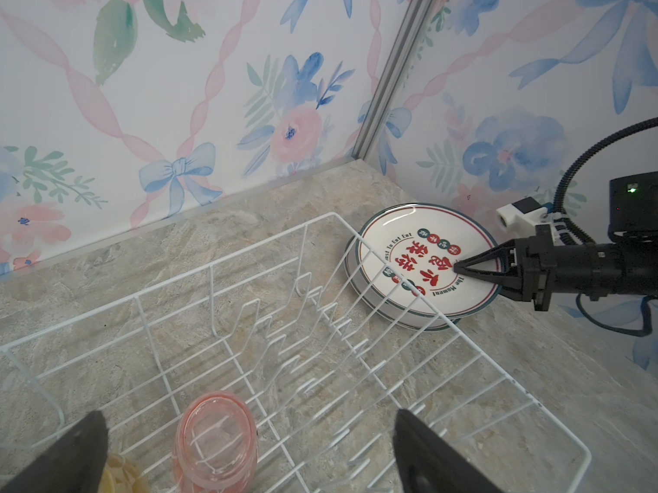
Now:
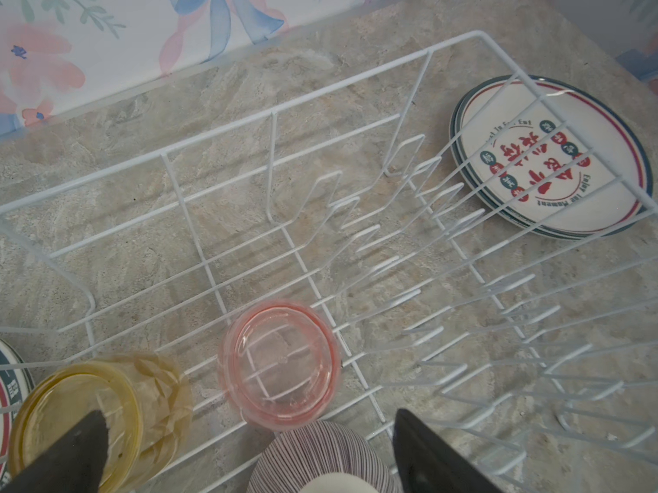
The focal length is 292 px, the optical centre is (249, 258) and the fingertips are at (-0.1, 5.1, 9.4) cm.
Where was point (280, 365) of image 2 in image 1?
[223, 451]
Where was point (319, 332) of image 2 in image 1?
[242, 412]
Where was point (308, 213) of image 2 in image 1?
[244, 327]
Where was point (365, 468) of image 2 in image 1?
out of view
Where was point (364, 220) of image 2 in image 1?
[285, 329]
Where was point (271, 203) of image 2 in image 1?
[216, 321]
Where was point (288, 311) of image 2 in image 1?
[220, 399]
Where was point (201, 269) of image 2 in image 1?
[159, 379]
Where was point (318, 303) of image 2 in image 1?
[252, 398]
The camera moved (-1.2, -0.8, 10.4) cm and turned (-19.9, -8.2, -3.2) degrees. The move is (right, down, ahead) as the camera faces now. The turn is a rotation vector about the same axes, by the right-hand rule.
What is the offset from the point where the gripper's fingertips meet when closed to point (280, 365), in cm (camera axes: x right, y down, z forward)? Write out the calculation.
Match in image 1: (223, 451)
Lens distortion: small, but non-square pixels can throw off triangulation
Depth ≈ 15.5 cm
Right of the camera ≈ 1.6 cm
Down from the camera ≈ 5.3 cm
From the fingertips = (right, down, depth) - fingertips = (1.6, 5.3, 15.5) - (-0.1, 5.1, 9.4) = (1.7, 0.2, 6.1) cm
Is that point where the fingertips would close? no
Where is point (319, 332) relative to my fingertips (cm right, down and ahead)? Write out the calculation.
Match in image 1: (242, 412)
Lens distortion: small
With the camera's turn undone = (242, 412) rotated by (19.9, 8.2, 3.2) degrees = (278, 299)
Shift in x = 278 - 319 = -41 px
Pixels from centre = 278 - 249 = 29 px
Depth = (focal length × move right - pixels from centre × move ahead) / shift = (292 × (-1.2) - 29 × 10.4) / (-41) = (-350.4 - 301.6) / (-41) = -652 / (-41) = 15.9 cm
Right of the camera ≈ 3.8 cm
Down from the camera ≈ 3.8 cm
From the fingertips = (right, down, depth) - fingertips = (3.8, 3.8, 15.9) - (-0.1, 5.1, 9.4) = (3.9, -1.3, 6.5) cm
Is that point where the fingertips would close? no
